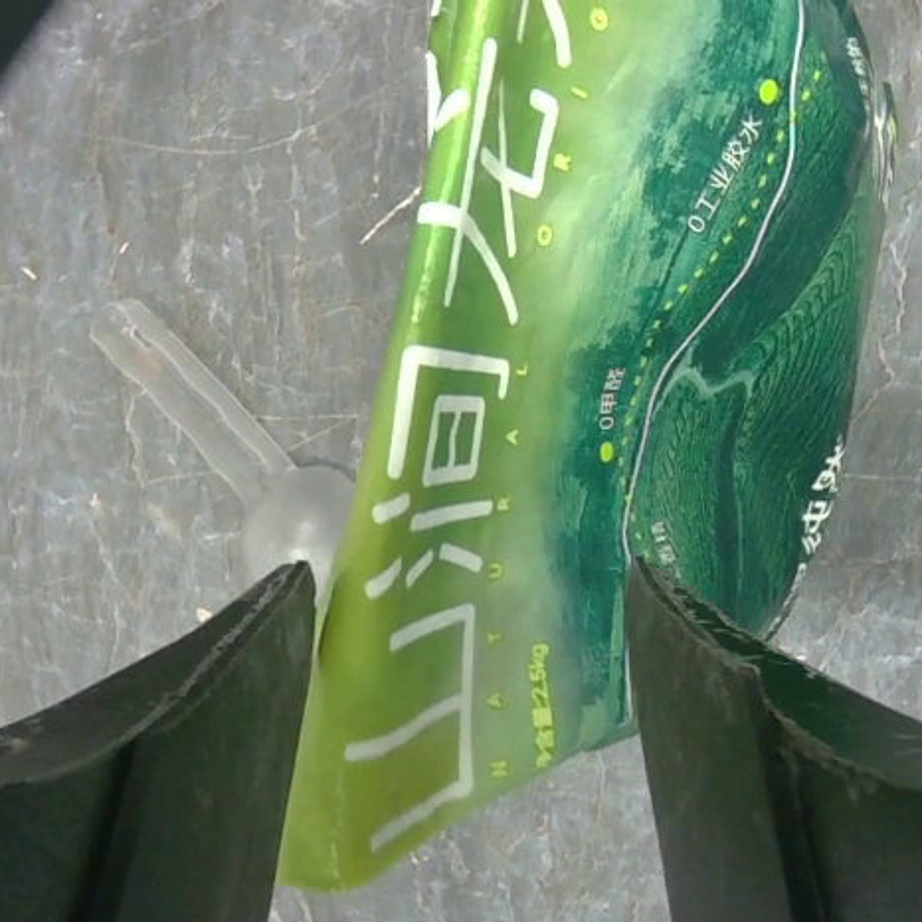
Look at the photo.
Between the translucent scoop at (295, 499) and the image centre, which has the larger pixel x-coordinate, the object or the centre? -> The centre.
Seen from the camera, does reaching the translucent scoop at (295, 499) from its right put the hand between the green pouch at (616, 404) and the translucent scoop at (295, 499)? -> Yes.
